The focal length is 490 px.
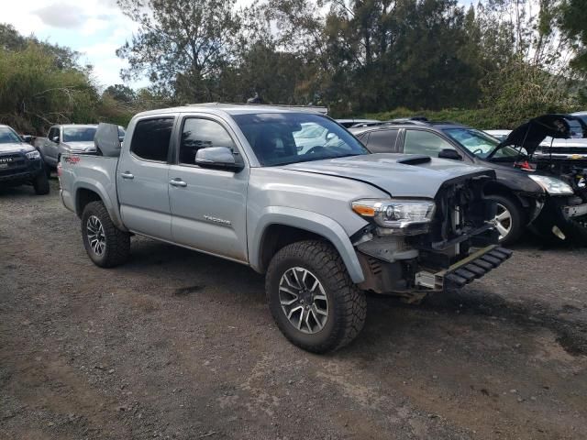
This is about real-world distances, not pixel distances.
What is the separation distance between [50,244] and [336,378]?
5.44 m

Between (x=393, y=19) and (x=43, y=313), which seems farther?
(x=393, y=19)

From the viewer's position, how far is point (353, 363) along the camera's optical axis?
3.54 meters

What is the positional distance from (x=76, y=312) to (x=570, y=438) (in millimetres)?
4055

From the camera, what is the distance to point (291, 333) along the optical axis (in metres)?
3.76

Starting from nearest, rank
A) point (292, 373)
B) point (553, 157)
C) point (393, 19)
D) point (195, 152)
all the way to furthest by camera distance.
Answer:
point (292, 373)
point (195, 152)
point (553, 157)
point (393, 19)

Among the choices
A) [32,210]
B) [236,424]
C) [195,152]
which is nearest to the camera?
[236,424]

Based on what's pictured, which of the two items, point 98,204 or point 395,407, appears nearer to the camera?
point 395,407

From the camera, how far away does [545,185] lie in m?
6.02

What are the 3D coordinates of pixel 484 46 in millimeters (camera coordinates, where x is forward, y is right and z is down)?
(32594, 12833, -11664)

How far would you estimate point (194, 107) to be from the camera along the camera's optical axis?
475 cm

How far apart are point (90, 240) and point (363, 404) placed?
420 centimetres

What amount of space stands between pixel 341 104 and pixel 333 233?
32.9m

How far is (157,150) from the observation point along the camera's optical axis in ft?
16.1

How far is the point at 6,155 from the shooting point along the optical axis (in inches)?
427

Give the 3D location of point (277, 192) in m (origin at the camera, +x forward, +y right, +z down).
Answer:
(3.72, -0.12, -0.21)

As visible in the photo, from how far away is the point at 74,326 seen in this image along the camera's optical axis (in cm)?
425

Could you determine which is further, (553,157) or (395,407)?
(553,157)

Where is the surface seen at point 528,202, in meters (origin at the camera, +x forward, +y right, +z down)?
(6.16, 2.98, -0.23)

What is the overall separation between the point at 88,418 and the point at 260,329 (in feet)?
5.06

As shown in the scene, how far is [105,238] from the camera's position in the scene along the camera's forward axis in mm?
5621

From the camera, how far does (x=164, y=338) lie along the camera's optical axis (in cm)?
401

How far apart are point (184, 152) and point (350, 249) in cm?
215
